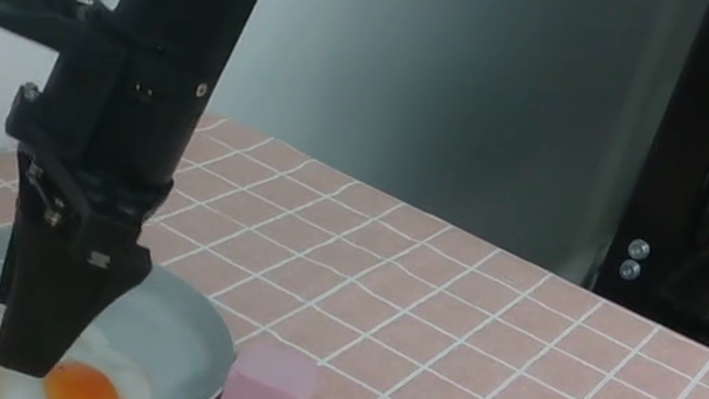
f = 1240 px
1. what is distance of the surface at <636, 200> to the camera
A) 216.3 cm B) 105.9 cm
B)
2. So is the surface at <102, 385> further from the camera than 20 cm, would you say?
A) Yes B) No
A)
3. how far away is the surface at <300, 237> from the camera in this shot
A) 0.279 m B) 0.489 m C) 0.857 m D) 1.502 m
C)
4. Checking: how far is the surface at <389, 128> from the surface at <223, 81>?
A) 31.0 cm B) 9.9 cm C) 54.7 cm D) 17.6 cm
A)
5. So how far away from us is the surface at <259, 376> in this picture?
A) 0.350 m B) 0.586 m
B)
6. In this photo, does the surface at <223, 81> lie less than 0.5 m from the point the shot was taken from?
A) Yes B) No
B)
